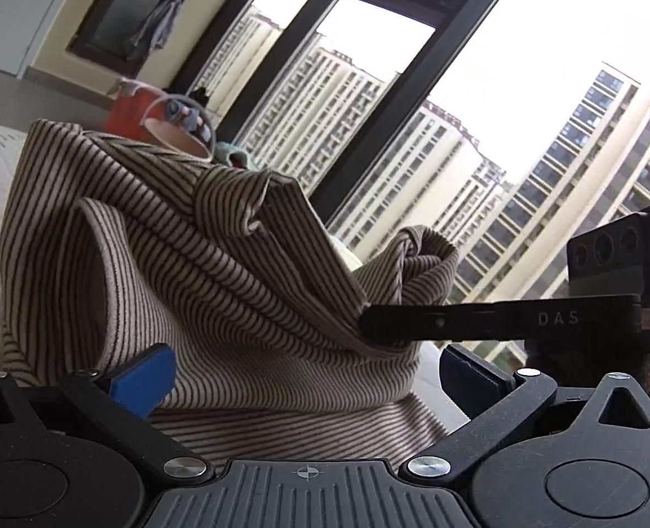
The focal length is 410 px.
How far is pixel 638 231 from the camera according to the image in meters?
0.192

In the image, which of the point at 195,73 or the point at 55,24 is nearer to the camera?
the point at 55,24

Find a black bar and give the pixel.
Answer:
(497, 321)

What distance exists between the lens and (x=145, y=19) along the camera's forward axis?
171.4 cm

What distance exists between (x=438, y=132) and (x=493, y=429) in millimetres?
1209

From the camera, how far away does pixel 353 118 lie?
133.4 centimetres

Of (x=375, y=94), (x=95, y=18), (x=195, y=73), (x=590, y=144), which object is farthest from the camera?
(x=195, y=73)

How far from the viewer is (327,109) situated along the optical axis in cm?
142.2

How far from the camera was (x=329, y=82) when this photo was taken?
1439 millimetres

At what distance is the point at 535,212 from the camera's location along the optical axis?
1.083m

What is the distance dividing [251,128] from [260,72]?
0.823ft

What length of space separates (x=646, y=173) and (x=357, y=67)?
1.049m

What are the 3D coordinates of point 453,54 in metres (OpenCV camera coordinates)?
(0.395, -0.625, 1.100)

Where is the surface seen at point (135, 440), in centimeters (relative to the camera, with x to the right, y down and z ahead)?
(-3.4, 3.3, 6.5)

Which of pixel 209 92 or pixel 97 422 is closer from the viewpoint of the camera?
pixel 97 422

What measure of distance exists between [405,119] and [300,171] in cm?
43.5

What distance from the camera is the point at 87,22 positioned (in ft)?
5.062

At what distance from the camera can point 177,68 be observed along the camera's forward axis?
1.985m
